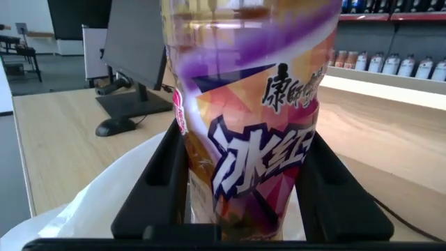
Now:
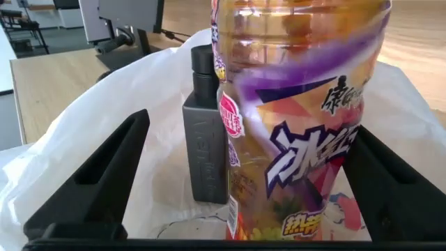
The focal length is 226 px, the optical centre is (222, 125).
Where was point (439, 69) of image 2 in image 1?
[389, 140]
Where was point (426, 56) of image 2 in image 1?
[379, 128]
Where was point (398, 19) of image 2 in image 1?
[356, 95]
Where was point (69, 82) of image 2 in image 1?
[70, 125]
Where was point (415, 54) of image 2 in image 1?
[371, 126]
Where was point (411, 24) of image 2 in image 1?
[366, 103]
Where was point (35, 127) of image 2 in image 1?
[39, 173]
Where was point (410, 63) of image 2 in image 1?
[368, 133]
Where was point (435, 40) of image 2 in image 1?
[384, 117]
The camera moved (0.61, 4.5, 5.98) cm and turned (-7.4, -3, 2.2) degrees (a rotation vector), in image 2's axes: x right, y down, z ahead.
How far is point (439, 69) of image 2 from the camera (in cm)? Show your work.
In image 1: (389, 140)
Lens distortion: small
Without the rotation = (389, 140) rotated by (7.4, 3, -2.2) degrees = (408, 104)
Shift in y = 104 - 69 = 35 px
Pixels from centre = 104 - 125 = -21 px
Depth = (focal length * move down - pixels from centre * move ahead) / shift = (226 * 4.5 - (-21) * 5.98) / 35 = (1017 - (-125.58)) / 35 = 1142.58 / 35 = 32.6 cm
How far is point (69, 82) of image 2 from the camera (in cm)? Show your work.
In image 1: (70, 125)
Lens distortion: small
Without the rotation = (70, 125) rotated by (7.4, 3, -2.2) degrees = (85, 102)
Shift in y = 102 - 82 = 20 px
Pixels from centre = 102 - 125 = -23 px
Depth = (focal length * move down - pixels from centre * move ahead) / shift = (226 * 4.5 - (-23) * 5.98) / 20 = (1017 - (-137.54)) / 20 = 1154.54 / 20 = 57.7 cm
